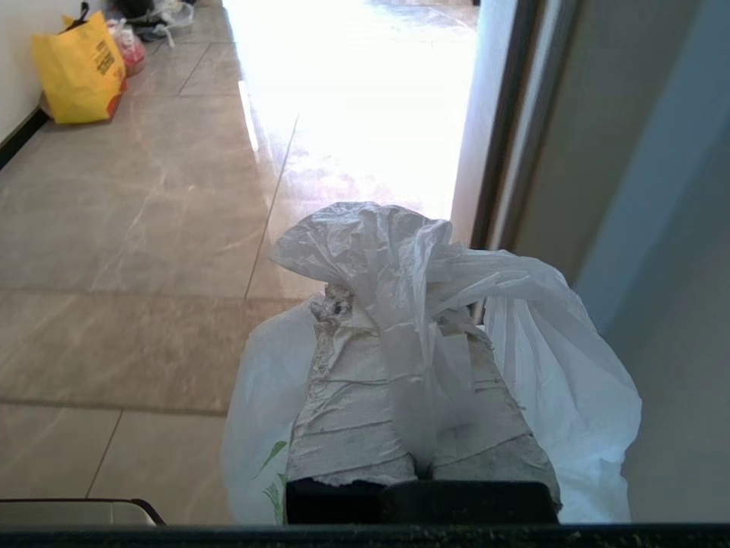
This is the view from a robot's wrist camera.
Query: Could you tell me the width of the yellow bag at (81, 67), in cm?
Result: About 25.6cm.
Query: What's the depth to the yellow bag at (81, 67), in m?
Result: About 1.383m.
